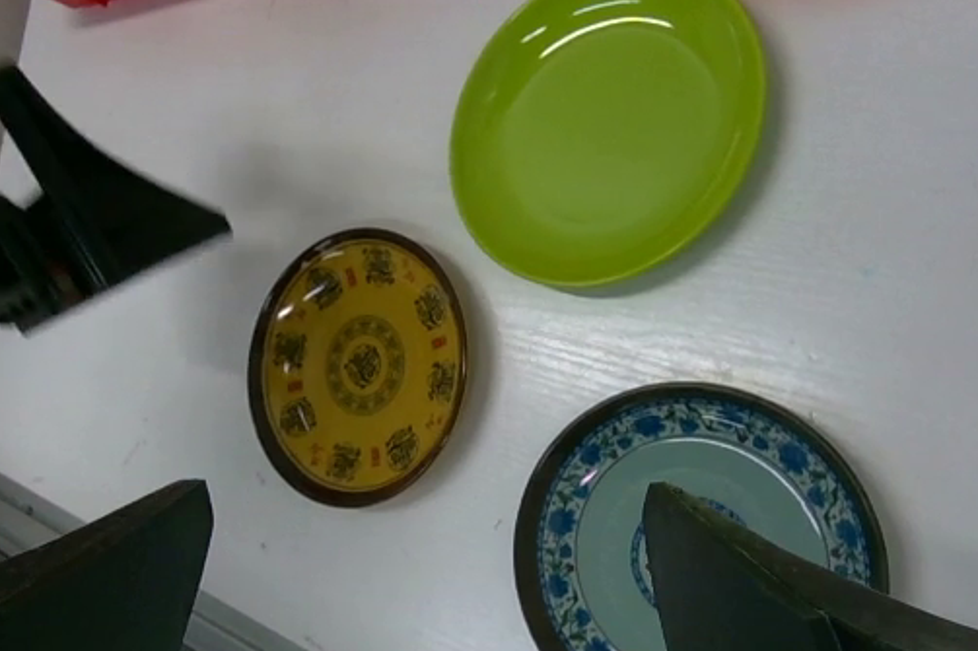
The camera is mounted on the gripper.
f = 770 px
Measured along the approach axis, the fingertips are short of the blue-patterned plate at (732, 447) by 10.5 cm.
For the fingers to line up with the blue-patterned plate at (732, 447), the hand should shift 11.8 cm to the right.
